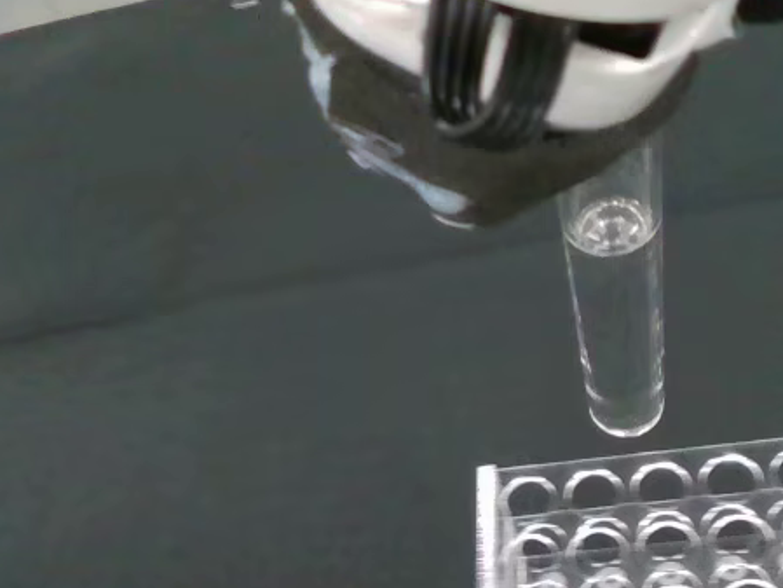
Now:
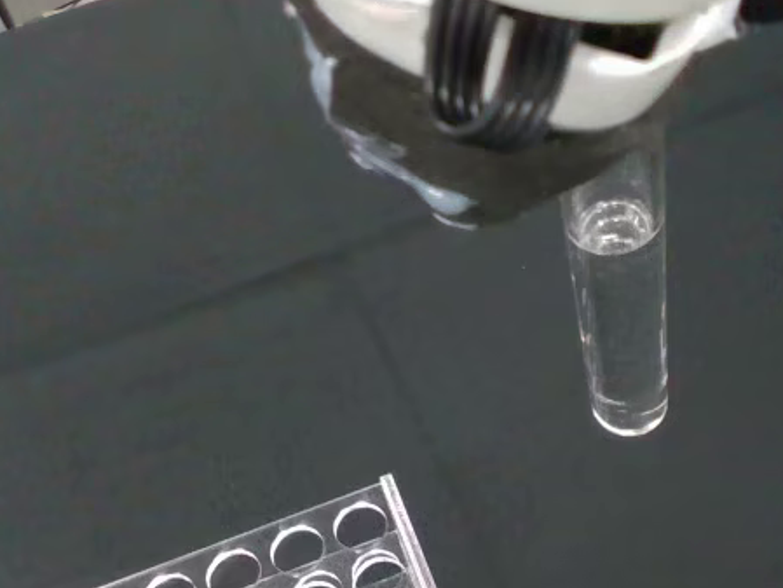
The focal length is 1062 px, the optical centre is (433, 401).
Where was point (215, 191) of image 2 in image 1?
out of view
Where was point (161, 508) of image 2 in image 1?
out of view
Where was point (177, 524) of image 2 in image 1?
out of view
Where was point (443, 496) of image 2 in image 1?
out of view
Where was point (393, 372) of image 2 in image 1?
out of view
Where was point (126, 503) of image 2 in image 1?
out of view
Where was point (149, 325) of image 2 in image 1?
out of view
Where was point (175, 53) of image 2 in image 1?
out of view
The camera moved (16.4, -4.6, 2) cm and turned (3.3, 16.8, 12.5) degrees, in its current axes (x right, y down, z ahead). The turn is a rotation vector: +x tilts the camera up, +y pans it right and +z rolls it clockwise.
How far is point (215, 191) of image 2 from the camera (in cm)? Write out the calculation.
Same point in image 1: out of view, so can't triangulate
Depth ≈ 61.2 cm
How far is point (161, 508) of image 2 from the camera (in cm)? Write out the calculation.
Same point in image 1: out of view, so can't triangulate
Depth ≈ 47.9 cm
